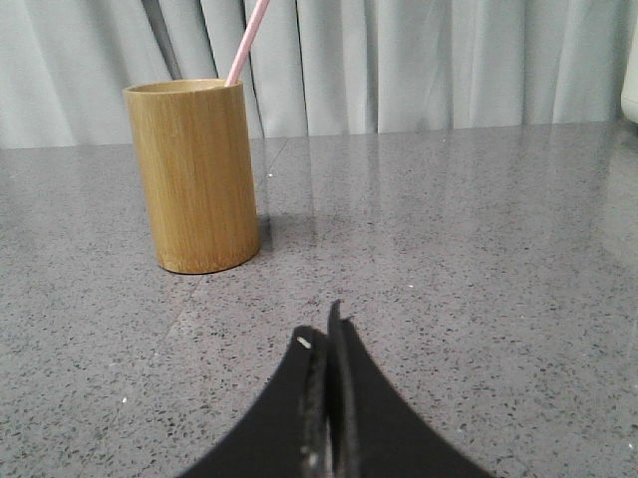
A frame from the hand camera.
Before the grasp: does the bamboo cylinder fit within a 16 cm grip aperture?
Yes
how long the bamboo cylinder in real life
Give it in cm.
Roughly 15.0 cm
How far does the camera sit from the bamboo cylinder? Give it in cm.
Roughly 33.1 cm
